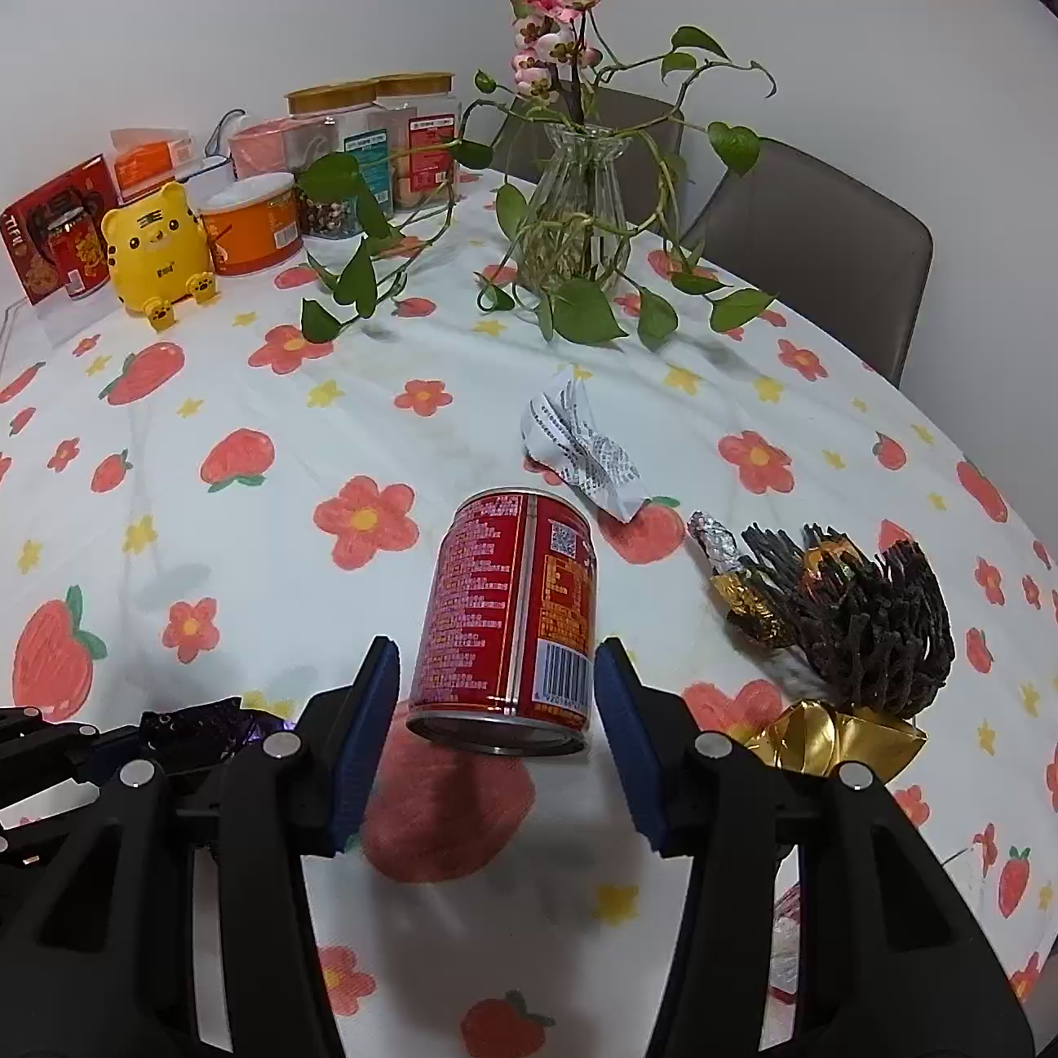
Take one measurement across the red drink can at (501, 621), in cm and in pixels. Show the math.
True size ≈ 5.9 cm
Edges: (427, 610), (594, 636)
Size in pixels = √((594 − 427)² + (636 − 610)²) = 169 px
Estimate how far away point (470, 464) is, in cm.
27.8
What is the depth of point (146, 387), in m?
0.316
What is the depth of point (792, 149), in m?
0.573
